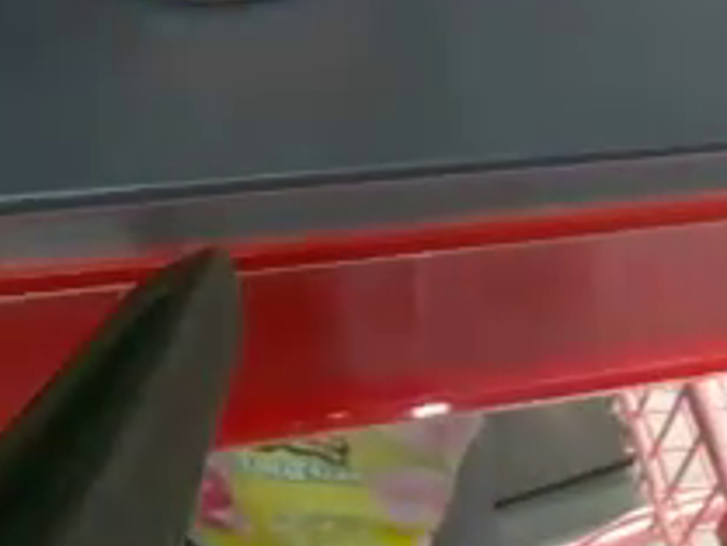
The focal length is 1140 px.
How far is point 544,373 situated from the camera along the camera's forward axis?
0.743 feet

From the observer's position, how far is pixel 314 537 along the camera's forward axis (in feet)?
1.740

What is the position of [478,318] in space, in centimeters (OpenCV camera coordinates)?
(2.2, 0.9, 21.5)

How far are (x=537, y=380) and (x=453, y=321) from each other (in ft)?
0.084

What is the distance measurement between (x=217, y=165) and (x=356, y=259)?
0.091ft

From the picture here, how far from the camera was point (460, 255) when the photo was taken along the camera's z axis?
20.5 centimetres

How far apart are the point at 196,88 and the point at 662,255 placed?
0.090 metres

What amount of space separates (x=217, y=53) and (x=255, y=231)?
0.036m

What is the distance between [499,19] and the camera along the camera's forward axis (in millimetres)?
220

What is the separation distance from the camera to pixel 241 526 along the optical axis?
545 mm

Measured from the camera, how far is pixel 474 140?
20.2cm

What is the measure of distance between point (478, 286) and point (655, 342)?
4.3cm

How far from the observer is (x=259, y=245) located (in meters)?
0.198

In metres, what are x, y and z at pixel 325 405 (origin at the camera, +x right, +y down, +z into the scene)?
(-0.006, 0.025, 0.220)

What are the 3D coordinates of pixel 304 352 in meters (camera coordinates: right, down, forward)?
(-0.010, 0.015, 0.212)

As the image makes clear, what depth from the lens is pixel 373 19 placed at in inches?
8.61

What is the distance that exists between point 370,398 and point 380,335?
15 mm

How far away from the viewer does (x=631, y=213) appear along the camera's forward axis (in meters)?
0.207
